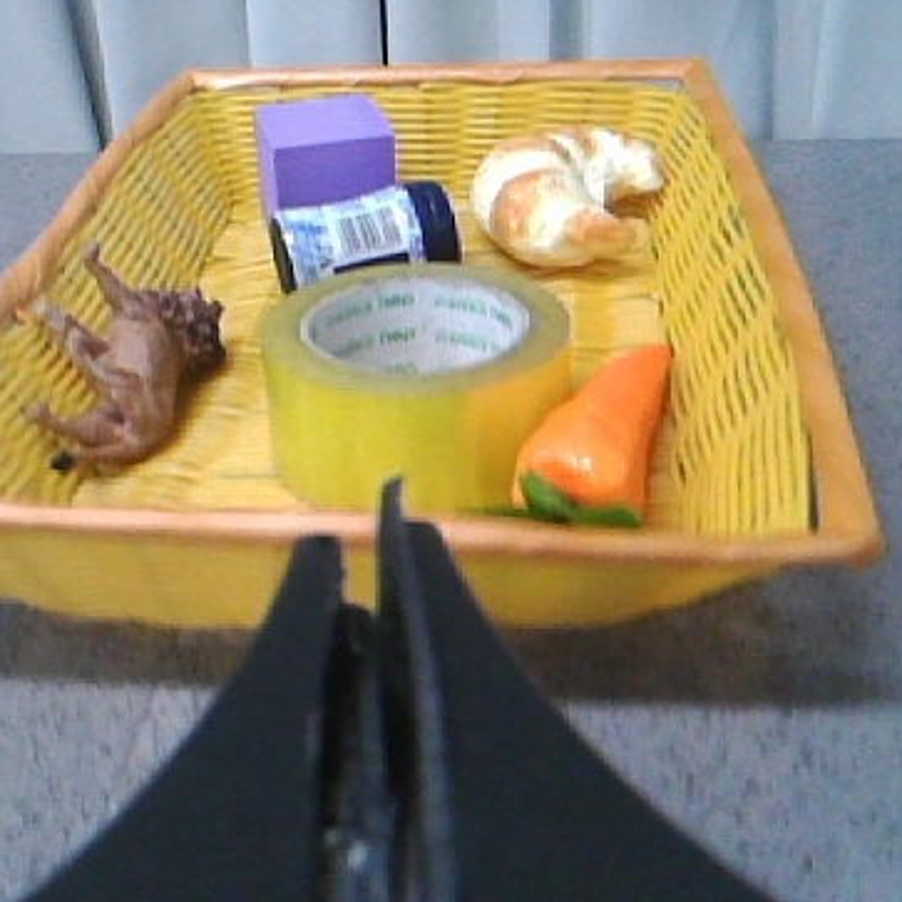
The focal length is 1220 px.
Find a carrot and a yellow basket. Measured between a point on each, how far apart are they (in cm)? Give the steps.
Carrot: pixel (590, 453), depth ≈ 36.9 cm
Yellow basket: pixel (182, 540), depth ≈ 33.3 cm
Difference across the image ≈ 11.9 cm
Depth difference = 36.9 − 33.3 = 3.6 cm
Straight-line distance = √(difference across the image² + depth difference²) = √(11.9² + 3.6²) = 12.4 cm
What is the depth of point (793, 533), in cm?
31.4
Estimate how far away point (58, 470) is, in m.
0.440
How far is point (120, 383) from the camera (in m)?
0.450
